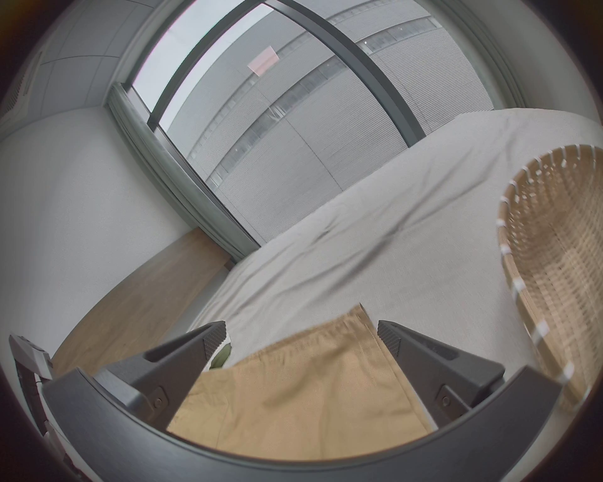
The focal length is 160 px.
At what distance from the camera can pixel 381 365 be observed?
0.135m

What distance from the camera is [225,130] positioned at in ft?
3.213

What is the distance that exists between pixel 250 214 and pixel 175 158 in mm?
832

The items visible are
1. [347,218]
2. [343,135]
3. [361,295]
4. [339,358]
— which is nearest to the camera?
[339,358]

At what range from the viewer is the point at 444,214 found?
22.9 cm

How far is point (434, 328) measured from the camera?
126mm

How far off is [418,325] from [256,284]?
553 millimetres

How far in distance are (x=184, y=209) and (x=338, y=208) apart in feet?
3.993

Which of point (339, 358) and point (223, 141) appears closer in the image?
point (339, 358)

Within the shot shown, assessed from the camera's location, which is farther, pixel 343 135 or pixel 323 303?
pixel 343 135

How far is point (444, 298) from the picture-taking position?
0.463 feet

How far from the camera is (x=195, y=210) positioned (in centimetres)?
112.5

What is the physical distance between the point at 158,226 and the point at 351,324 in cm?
144.4

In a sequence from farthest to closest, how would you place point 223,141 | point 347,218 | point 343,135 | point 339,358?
point 223,141 → point 343,135 → point 347,218 → point 339,358

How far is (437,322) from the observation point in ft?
0.421

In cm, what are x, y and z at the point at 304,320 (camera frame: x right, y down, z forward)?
(0.7, 14.4, 27.9)

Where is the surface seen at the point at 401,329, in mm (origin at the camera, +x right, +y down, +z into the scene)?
(53, 47, 71)

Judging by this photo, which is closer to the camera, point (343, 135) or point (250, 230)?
point (343, 135)

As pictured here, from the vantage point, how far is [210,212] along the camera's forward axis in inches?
44.14

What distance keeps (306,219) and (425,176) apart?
66.4cm

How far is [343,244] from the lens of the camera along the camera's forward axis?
40.3 cm

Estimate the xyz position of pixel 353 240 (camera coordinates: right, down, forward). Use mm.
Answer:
(128, -2, 384)

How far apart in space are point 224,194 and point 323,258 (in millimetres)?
1131
